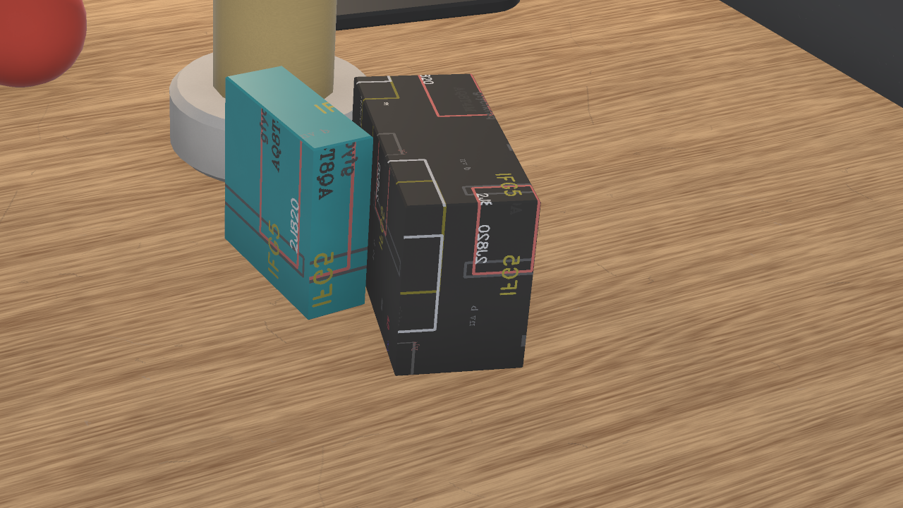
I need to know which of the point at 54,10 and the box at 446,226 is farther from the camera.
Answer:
point at 54,10
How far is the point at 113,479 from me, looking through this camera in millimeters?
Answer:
645
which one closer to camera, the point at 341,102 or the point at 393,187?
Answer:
point at 393,187
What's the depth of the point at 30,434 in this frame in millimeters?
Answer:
665
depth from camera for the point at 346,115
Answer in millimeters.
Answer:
852
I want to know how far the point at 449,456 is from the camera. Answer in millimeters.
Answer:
672
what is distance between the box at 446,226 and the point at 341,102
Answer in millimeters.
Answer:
197
